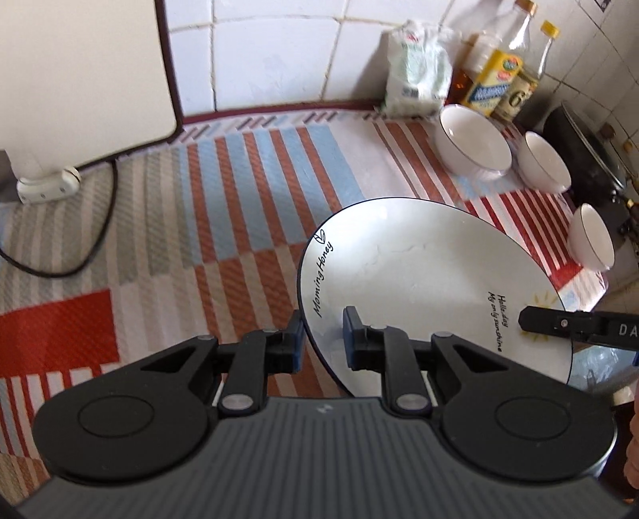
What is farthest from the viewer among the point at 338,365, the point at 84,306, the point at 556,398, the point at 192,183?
the point at 192,183

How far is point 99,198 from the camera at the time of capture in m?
0.254

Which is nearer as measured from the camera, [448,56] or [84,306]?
[84,306]

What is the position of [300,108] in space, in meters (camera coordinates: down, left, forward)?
(-0.184, 0.029, 0.365)

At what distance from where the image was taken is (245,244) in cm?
26.9

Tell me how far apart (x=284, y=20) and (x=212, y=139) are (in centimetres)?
16.2

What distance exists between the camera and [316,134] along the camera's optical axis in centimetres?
34.7

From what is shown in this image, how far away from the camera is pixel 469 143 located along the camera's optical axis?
367 millimetres

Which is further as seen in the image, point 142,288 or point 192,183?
point 192,183

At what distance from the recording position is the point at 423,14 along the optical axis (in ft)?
0.934

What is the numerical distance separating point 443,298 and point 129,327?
0.824ft

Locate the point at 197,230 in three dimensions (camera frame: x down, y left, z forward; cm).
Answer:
(-1.6, 11.9, 26.5)

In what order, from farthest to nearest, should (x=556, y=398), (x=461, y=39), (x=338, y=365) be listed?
(x=461, y=39) > (x=338, y=365) > (x=556, y=398)

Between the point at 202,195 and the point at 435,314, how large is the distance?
0.240m

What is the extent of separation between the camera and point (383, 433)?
0.166ft

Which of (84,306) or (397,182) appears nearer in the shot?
(84,306)

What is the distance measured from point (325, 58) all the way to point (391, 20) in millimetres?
103

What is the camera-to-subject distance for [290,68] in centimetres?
32.2

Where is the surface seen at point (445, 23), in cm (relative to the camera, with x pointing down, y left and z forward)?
(-31.3, -17.3, 30.1)

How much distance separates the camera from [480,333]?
170 millimetres

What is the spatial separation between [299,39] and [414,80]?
0.532ft

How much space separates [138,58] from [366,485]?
32.3 centimetres

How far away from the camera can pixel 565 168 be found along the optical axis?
381mm
